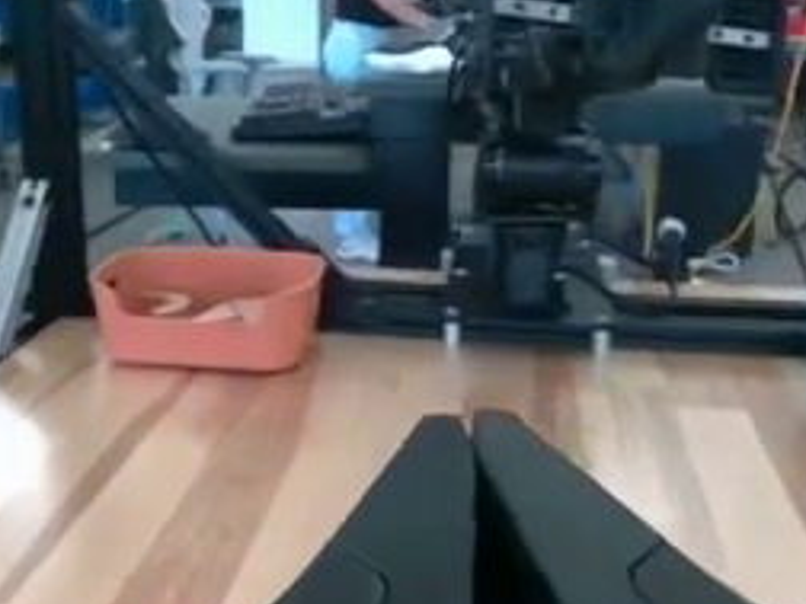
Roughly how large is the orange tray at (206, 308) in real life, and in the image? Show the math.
True size ≈ 15.1 cm
Edges: (92, 302), (316, 314)
Size in pixels = √((316 - 92)² + (314 - 302)²) = 224 px
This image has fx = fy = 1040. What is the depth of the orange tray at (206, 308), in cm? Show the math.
Depth = focal length · true size / size in pixels = 1040 · 15.1 / 224 = 70.1 cm
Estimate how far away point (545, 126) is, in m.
0.703
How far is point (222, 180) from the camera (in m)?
0.778
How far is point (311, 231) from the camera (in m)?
1.204
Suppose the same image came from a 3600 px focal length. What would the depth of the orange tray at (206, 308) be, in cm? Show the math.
Depth = focal length · true size / size in pixels = 3600 · 15.1 / 224 = 242.7 cm
